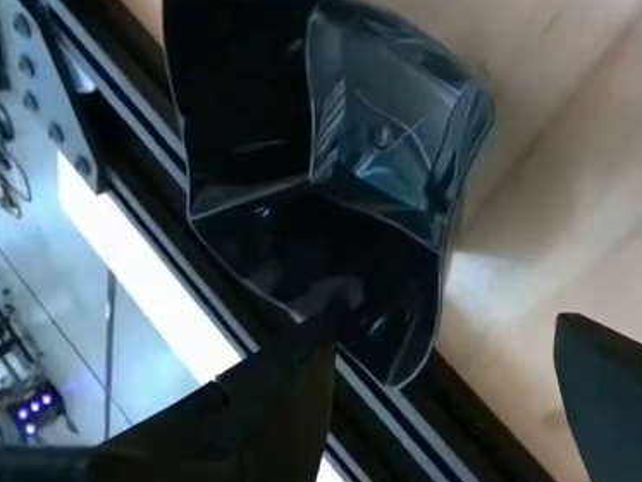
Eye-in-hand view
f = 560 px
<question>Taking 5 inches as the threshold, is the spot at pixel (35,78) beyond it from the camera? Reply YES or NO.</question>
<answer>YES</answer>
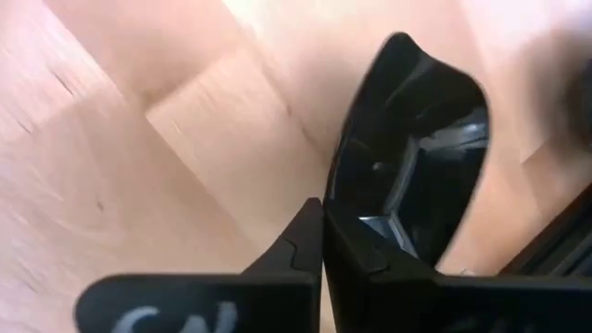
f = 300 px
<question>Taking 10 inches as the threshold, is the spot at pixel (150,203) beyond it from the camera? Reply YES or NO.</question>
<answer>NO</answer>
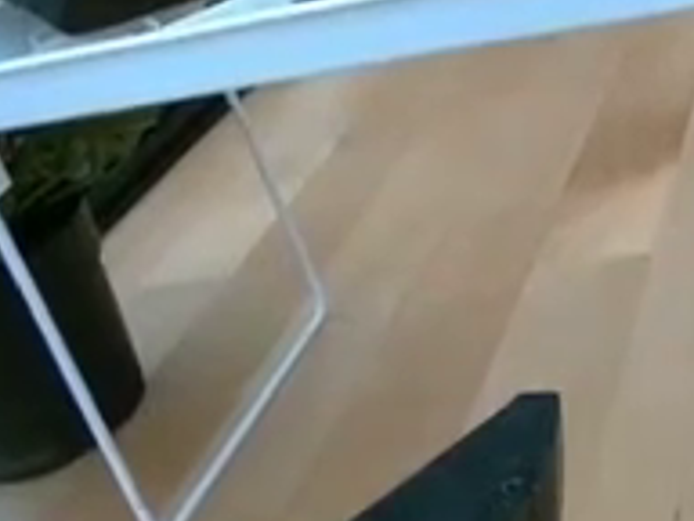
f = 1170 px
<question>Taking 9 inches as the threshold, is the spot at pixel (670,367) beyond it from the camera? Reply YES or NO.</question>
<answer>YES</answer>
